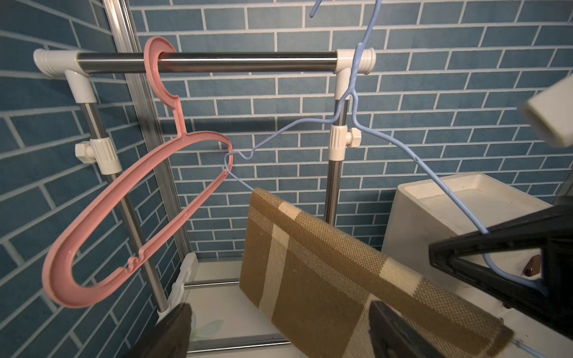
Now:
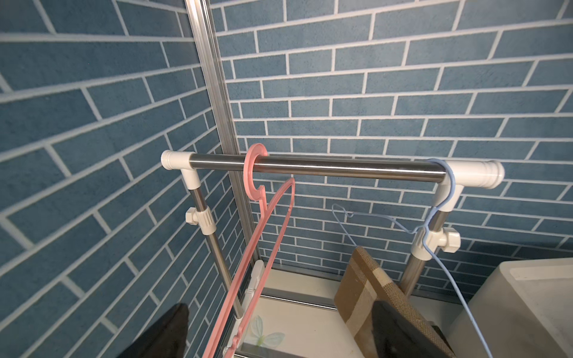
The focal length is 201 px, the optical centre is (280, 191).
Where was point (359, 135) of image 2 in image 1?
[278, 94]
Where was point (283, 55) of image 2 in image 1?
[198, 10]
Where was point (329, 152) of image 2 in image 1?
[253, 113]
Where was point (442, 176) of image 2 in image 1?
[335, 62]
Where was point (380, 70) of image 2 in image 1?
[286, 30]
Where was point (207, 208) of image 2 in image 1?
[107, 138]
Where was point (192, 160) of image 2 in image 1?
[80, 59]
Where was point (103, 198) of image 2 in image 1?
out of view
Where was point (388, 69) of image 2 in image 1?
[292, 30]
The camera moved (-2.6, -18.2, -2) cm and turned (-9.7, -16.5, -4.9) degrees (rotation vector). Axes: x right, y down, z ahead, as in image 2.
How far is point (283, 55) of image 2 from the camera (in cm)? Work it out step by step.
Match in image 1: (198, 10)
Lens distortion: small, but non-square pixels can throw off triangulation
Depth ≈ 40.7 cm
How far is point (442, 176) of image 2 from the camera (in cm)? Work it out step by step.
Match in image 1: (335, 62)
Lens distortion: small, but non-square pixels can throw off triangulation
Depth ≈ 23.0 cm
